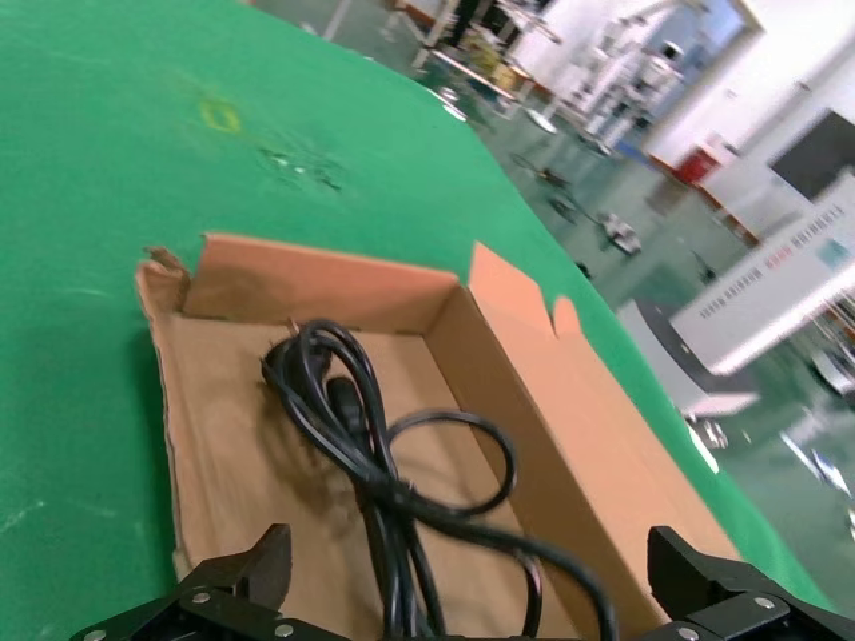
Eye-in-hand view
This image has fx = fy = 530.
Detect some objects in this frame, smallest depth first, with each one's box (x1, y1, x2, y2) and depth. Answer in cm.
- black power cable: [262, 320, 619, 641]; 27.3 cm
- open cardboard box: [136, 234, 736, 640]; 31.9 cm

